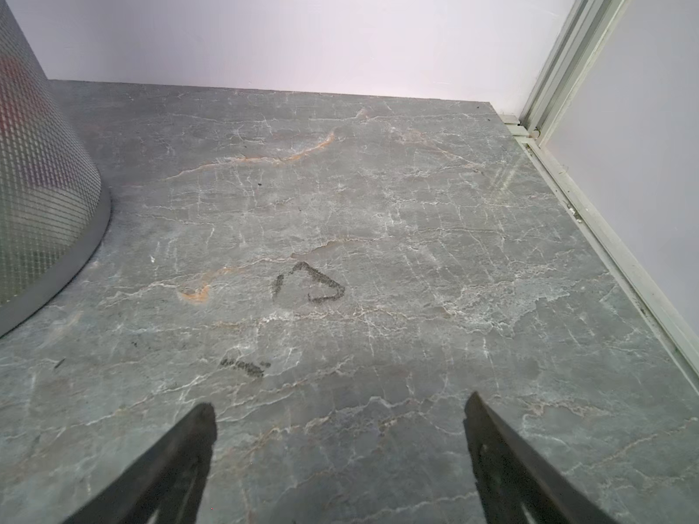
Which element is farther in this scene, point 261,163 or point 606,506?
point 261,163

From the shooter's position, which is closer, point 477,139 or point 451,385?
point 451,385

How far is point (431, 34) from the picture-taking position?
355 millimetres

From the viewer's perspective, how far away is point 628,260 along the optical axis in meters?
0.304

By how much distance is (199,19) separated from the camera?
13.03 inches

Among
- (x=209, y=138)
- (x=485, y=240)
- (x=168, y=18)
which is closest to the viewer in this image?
(x=485, y=240)

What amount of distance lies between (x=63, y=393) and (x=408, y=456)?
0.184 metres

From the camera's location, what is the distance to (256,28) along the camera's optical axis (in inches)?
13.43

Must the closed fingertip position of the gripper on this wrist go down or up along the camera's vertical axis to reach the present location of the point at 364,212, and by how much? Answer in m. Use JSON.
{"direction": "up", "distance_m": 0.088}

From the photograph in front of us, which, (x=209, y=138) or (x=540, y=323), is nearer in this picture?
(x=540, y=323)

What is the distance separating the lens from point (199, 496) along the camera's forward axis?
11.6cm

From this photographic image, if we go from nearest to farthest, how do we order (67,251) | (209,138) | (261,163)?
1. (67,251)
2. (261,163)
3. (209,138)

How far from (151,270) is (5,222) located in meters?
0.074

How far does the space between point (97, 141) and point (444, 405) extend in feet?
1.261

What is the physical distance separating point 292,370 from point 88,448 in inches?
4.04

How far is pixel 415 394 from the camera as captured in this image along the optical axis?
169mm

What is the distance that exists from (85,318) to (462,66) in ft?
1.515

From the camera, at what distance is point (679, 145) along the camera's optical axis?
26.3 cm

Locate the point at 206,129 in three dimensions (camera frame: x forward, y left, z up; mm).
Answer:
(319, 160, 139)

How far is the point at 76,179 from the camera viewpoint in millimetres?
196

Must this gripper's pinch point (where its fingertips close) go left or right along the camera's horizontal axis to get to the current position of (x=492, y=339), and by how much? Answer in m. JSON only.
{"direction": "right", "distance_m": 0.095}

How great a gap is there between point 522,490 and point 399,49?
16.64 inches

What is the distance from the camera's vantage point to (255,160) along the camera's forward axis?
0.290 metres

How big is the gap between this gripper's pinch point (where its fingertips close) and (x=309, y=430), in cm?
7.0

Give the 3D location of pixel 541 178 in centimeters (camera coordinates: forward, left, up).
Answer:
(30.3, -19.5, 8.0)

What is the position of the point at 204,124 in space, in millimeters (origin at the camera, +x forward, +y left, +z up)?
(323, 164, 146)

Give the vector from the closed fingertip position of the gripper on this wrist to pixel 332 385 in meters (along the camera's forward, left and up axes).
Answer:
(0.073, 0.006, -0.018)
